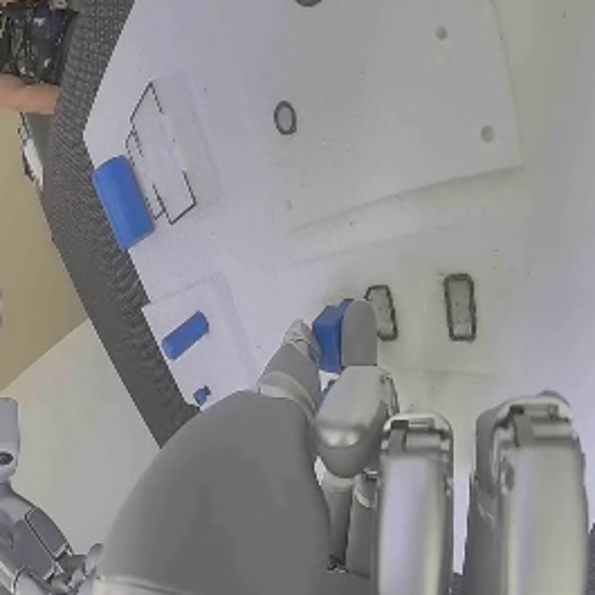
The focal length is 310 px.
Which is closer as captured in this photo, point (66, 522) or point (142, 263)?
point (142, 263)

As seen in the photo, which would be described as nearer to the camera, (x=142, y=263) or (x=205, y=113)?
(x=205, y=113)

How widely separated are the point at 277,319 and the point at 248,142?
0.276ft

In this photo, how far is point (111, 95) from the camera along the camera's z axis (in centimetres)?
21.3

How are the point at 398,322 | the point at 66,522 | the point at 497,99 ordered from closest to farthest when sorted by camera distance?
the point at 497,99 < the point at 398,322 < the point at 66,522

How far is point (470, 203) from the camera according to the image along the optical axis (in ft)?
0.326

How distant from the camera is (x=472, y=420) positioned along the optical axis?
0.420 ft

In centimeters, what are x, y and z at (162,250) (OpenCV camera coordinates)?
(-11.2, -3.6, 24.5)

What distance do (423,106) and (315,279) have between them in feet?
0.271

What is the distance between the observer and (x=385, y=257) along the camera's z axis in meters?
0.126

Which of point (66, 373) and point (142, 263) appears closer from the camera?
point (142, 263)

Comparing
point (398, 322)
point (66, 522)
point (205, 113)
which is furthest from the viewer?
point (66, 522)

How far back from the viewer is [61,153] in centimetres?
33.4

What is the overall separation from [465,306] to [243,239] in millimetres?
123

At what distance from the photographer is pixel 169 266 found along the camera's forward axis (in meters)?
0.246

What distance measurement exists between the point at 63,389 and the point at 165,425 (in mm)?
950

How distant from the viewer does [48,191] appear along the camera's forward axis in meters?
0.429

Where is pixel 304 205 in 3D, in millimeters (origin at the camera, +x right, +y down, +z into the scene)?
(3, -34, 141)

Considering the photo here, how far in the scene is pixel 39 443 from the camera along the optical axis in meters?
0.927

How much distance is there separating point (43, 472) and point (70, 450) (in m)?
0.147

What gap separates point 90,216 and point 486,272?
415 millimetres

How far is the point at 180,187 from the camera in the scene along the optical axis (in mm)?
172

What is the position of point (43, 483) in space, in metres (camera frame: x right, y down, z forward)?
(-1.079, 0.550, 0.894)
